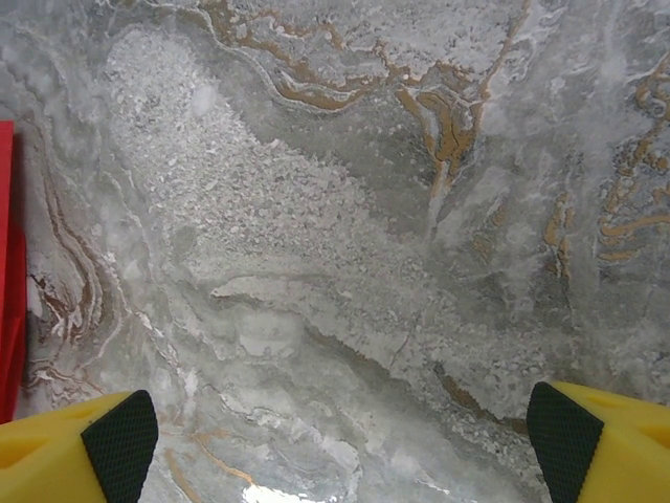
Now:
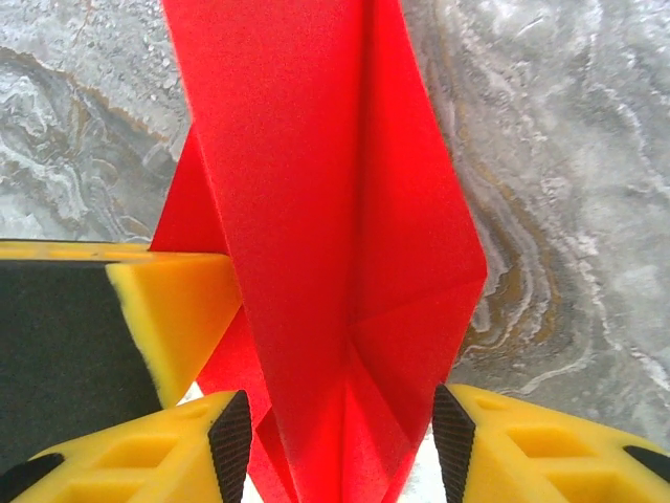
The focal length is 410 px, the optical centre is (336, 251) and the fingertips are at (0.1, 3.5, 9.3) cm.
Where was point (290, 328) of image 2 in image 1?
out of view
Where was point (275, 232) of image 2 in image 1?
out of view
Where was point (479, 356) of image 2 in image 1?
[80, 342]
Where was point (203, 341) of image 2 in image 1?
out of view
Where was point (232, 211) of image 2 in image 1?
out of view
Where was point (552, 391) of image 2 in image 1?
[110, 351]
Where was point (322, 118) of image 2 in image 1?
out of view
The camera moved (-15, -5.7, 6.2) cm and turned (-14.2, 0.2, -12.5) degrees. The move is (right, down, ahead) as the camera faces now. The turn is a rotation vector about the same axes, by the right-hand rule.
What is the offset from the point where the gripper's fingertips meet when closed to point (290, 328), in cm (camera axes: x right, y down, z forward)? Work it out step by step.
Match in image 1: out of view, so can't triangulate
Depth ≈ 10.4 cm
Right of the camera = (x − centre x) × depth ÷ focal length = (290 − 336) × 10.4 ÷ 410 = -1.2 cm
Down from the camera = (y − centre y) × depth ÷ focal length = (328 − 251) × 10.4 ÷ 410 = 2.0 cm
From the fingertips = (right, down, depth) − fingertips = (-1.2, 2.0, 10.4) − (0.1, 3.5, 9.3) = (-1.3, -1.5, 1.1) cm
Between the fingers? no
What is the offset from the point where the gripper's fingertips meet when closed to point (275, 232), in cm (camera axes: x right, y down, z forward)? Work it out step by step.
Match in image 1: out of view, so can't triangulate
Depth ≈ 9.8 cm
Right of the camera = (x − centre x) × depth ÷ focal length = (275 − 336) × 9.8 ÷ 410 = -1.5 cm
Down from the camera = (y − centre y) × depth ÷ focal length = (232 − 251) × 9.8 ÷ 410 = -0.5 cm
From the fingertips = (right, down, depth) − fingertips = (-1.5, -0.5, 9.8) − (0.1, 3.5, 9.3) = (-1.6, -4.0, 0.5) cm
Between the fingers? no
